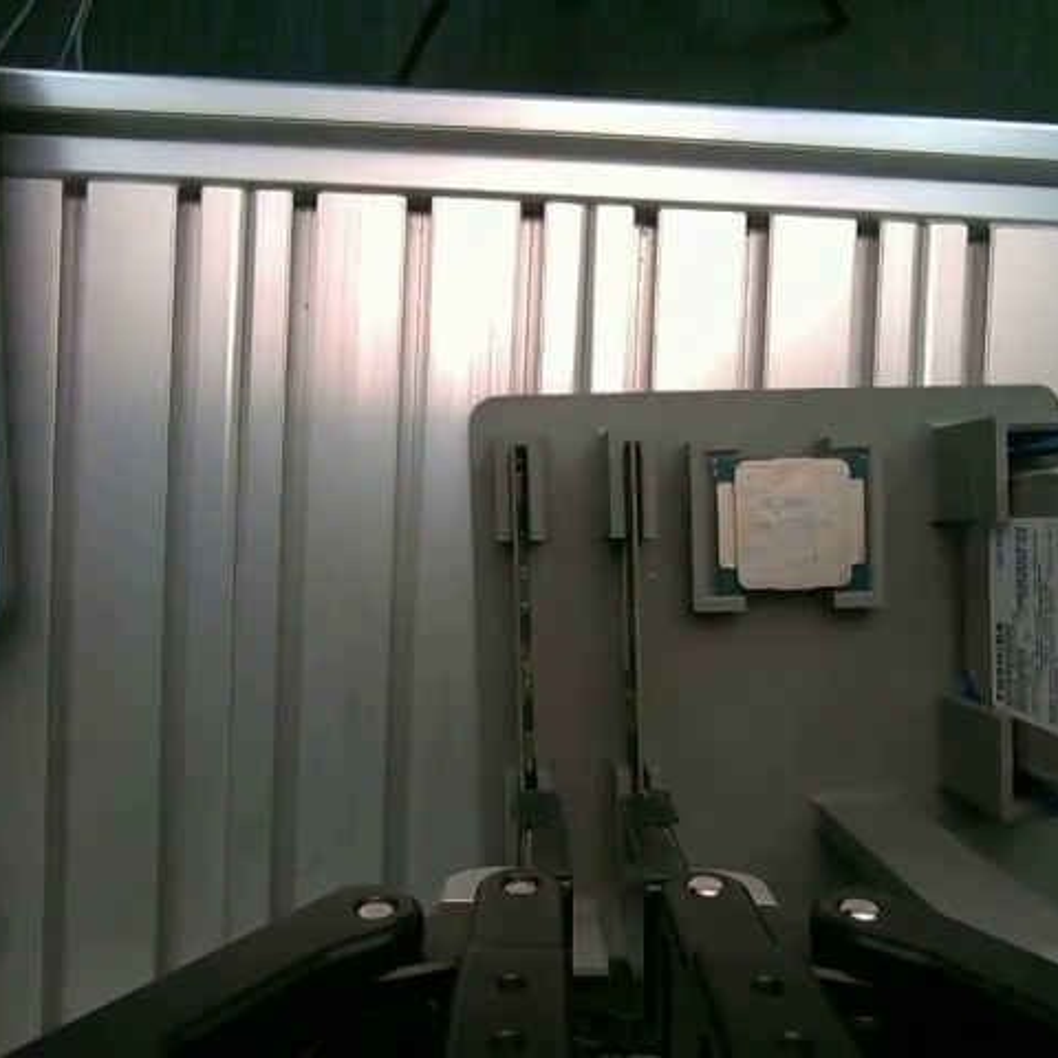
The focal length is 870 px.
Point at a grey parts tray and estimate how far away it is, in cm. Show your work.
Position in the image: (781, 695)
Endpoints: (480, 653), (960, 641)
Apparent size = √((960 - 480)² + (653 - 641)²) = 480 px
True size ≈ 16.7 cm
Distance = focal length × true size / apparent size = 870 × 16.7 / 480 = 30.3 cm
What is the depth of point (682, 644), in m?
0.30
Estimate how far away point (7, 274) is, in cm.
30.0
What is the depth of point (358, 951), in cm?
9.1
